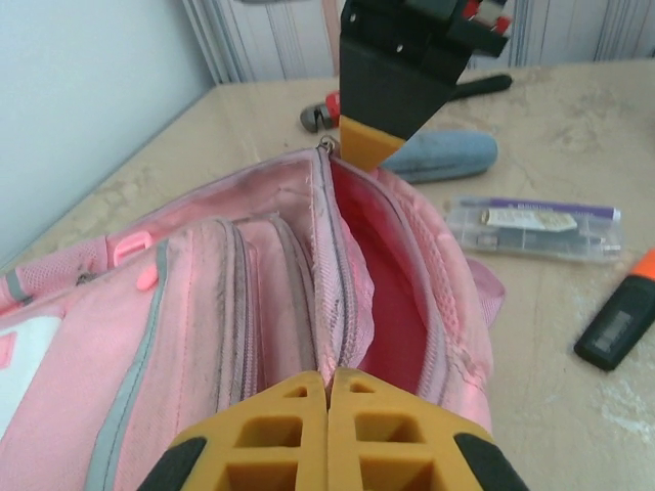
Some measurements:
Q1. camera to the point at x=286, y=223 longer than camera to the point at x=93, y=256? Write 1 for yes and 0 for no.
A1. 0

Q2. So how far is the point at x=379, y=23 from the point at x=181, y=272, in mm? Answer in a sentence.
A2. It comes to 164 mm.

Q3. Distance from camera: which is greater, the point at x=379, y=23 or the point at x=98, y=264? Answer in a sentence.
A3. The farther one is the point at x=98, y=264.

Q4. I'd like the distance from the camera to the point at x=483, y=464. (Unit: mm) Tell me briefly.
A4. Roughly 56 mm from the viewpoint.

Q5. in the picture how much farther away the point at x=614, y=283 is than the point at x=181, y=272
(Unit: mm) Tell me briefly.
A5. Around 62 mm, I think.

